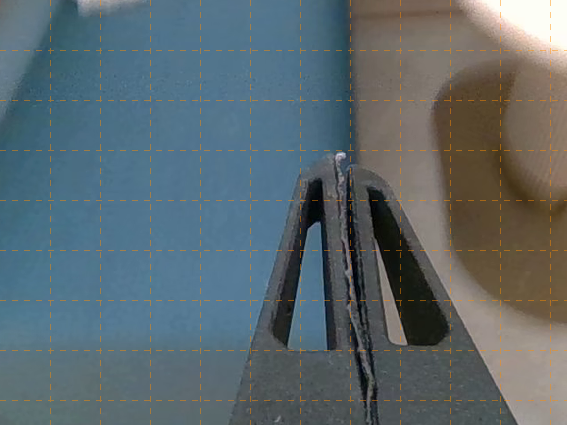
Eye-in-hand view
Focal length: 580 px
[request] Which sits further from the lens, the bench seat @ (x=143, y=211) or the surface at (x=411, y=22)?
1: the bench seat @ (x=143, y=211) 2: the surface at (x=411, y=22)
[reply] 2: the surface at (x=411, y=22)
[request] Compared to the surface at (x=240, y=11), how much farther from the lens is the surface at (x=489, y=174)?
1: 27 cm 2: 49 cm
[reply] 1: 27 cm
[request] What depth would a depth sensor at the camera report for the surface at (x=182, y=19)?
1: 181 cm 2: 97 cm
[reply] 2: 97 cm
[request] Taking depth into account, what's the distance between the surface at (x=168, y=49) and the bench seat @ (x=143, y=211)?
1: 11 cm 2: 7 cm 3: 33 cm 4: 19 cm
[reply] 3: 33 cm
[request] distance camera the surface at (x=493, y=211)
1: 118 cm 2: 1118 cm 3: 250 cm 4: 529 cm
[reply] 1: 118 cm
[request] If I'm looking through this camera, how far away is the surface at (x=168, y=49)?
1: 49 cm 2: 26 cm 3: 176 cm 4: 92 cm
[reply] 4: 92 cm
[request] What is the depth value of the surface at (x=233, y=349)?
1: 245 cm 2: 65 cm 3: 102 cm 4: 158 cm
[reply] 2: 65 cm
